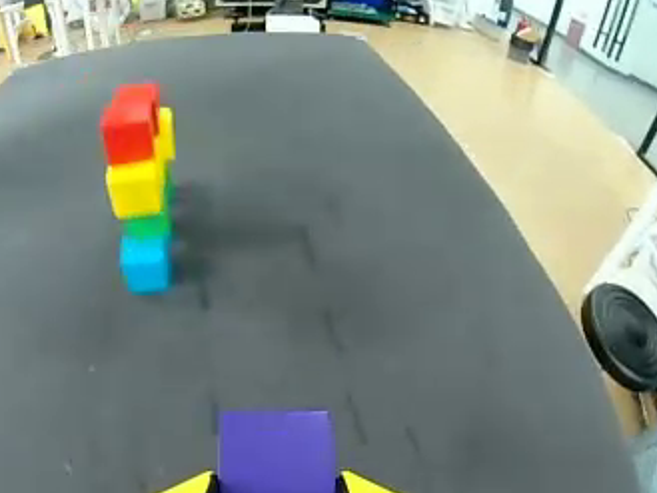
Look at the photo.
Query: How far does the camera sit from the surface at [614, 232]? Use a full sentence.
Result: The z-distance from the camera to the surface at [614, 232] is 1.84 m.
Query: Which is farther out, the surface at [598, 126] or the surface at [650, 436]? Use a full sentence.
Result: For the surface at [598, 126] versus the surface at [650, 436], the deeper object is the surface at [598, 126].
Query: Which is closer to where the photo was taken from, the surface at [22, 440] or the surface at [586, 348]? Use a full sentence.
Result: The nearer to the camera, of the surface at [22, 440] and the surface at [586, 348], is the surface at [22, 440].
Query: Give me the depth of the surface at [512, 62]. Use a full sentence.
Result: Along the camera's viewing axis, the surface at [512, 62] is 3.56 m out.
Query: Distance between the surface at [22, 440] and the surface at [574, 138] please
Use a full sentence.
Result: As the crow flies, the surface at [22, 440] to the surface at [574, 138] is 3.18 m.
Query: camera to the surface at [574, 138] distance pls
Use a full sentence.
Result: The surface at [574, 138] has a depth from the camera of 2.55 m.
